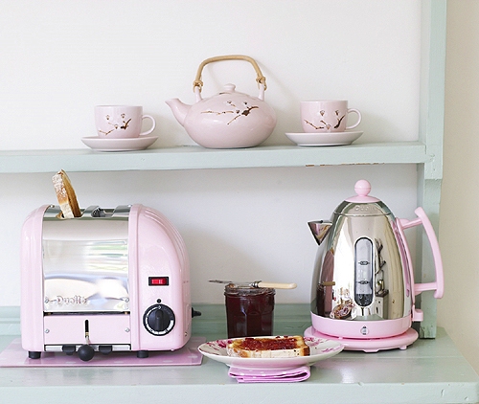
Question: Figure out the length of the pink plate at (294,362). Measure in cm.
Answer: ~21 centimeters

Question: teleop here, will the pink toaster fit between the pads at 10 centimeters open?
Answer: no

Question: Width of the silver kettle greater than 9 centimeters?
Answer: yes

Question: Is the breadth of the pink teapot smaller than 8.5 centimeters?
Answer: no

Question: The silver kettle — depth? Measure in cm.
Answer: ~172 centimeters

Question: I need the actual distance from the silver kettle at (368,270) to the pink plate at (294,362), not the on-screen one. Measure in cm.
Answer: ~21 centimeters

